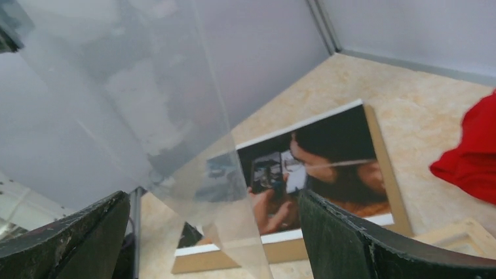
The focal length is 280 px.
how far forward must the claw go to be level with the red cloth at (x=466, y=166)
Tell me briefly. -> About 11.8 cm, forward only.
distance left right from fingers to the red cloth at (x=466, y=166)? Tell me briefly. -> Roughly 28.7 cm to the right.
